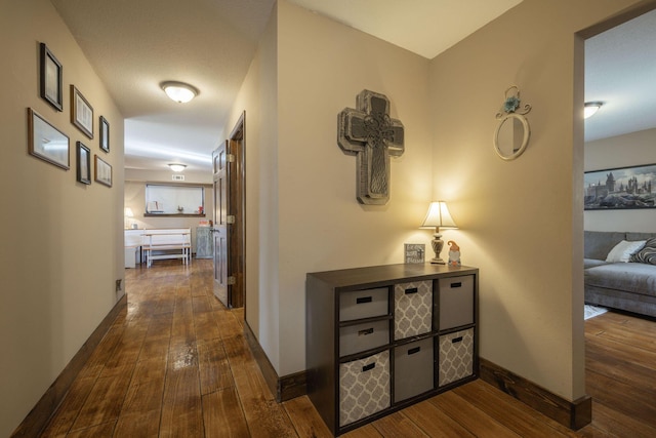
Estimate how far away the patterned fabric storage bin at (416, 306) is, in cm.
157.4
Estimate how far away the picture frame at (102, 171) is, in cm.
250.6
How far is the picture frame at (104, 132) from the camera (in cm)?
261.1
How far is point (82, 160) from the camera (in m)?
2.04
